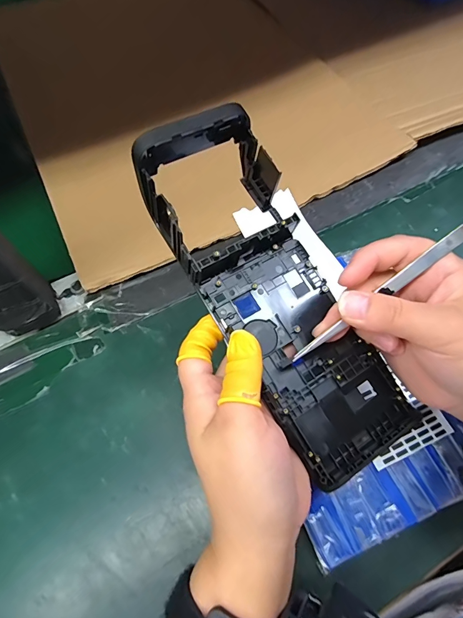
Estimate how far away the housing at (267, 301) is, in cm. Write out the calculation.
Endpoints: (171, 122), (375, 459)
True size ≈ 23.8 cm
Size in pixels = √((375 - 171)² + (459 - 122)²) = 394 px
Focal length ≈ 360 px
Distance from the camera = focal length × true size / size in pixels = 360 × 23.8 / 394 = 21.7 cm
